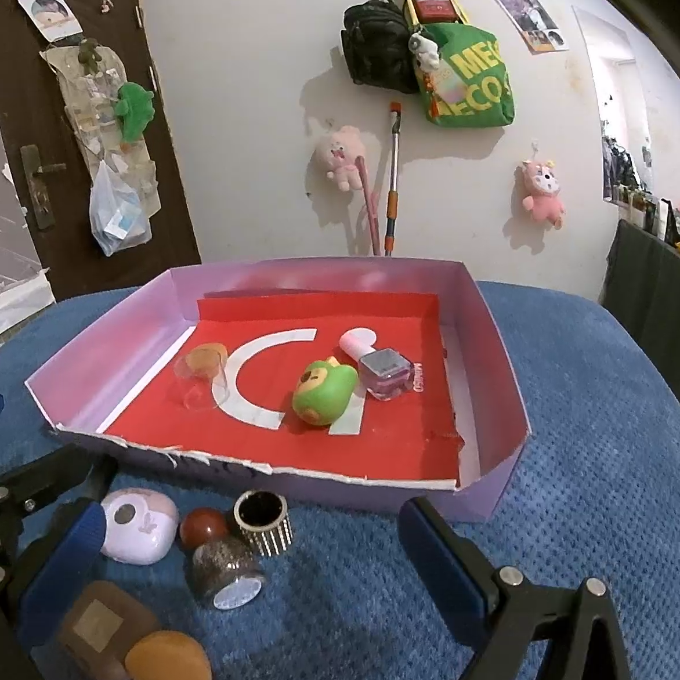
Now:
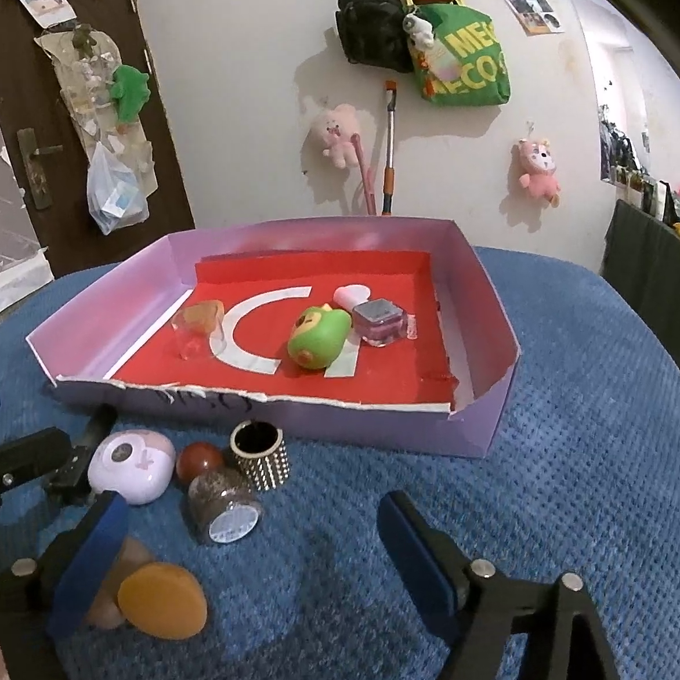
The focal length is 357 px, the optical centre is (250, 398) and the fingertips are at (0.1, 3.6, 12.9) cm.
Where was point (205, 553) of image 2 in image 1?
[209, 617]
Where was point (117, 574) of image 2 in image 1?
[124, 637]
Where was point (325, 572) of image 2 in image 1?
[325, 639]
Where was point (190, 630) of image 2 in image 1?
out of view
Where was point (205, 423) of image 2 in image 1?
[207, 482]
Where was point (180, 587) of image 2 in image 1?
[185, 653]
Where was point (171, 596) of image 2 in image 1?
[176, 660]
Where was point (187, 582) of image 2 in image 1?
[191, 648]
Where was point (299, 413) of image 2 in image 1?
[303, 485]
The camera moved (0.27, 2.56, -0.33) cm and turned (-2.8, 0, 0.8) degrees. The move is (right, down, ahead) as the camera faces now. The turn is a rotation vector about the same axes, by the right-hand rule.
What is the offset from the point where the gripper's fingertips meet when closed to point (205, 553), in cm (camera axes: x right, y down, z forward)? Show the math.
Match in image 1: (209, 617)
Lens distortion: too large to triangulate
Estimated depth ~ 15.7 cm
Right of the camera ~ -2.1 cm
Down from the camera ~ 7.3 cm
Offset = (right, down, depth) - fingertips = (-2.1, 7.3, 15.7) - (0.1, 3.6, 12.9) = (-2.2, 3.7, 2.8) cm
Would closing now pinch that exact spot? no
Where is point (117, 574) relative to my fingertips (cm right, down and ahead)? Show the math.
Match in image 1: (124, 637)
Lens distortion: too large to triangulate
Estimated depth ~ 13.7 cm
Right of the camera ~ -5.9 cm
Down from the camera ~ 7.8 cm
Offset = (right, down, depth) - fingertips = (-5.9, 7.8, 13.7) - (0.1, 3.6, 12.9) = (-6.0, 4.2, 0.8) cm
Would closing now pinch that exact spot? no
